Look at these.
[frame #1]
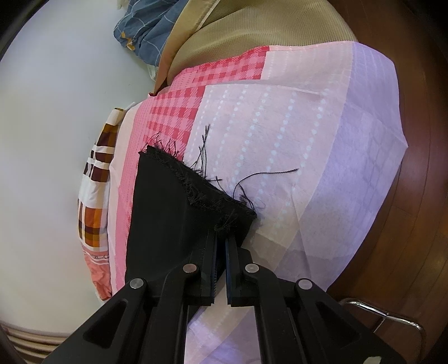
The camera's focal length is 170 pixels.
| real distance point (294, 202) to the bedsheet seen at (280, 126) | 5.1 cm |
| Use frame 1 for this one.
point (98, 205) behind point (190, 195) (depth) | 37.6 cm |
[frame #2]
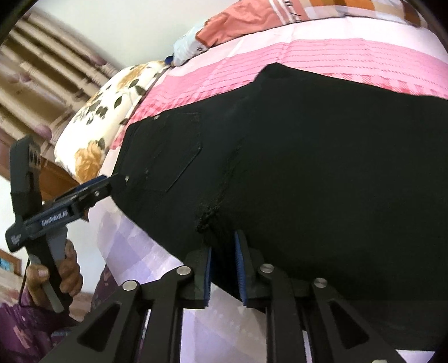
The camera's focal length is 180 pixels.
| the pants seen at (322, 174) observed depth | 11.0 cm |
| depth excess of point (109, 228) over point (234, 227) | 13.1 cm |
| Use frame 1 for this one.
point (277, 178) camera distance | 10.7 cm |
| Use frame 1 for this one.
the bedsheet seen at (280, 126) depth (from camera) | 10.5 cm |
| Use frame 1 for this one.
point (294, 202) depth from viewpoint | 10.0 cm |
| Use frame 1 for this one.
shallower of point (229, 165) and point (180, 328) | Point (180, 328) |
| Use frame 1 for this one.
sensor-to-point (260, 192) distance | 11.5 cm |
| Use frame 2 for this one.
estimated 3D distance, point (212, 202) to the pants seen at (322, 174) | 9.3 cm |
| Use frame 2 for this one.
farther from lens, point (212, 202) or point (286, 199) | Point (212, 202) |
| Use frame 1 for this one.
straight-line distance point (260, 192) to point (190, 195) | 6.3 cm |
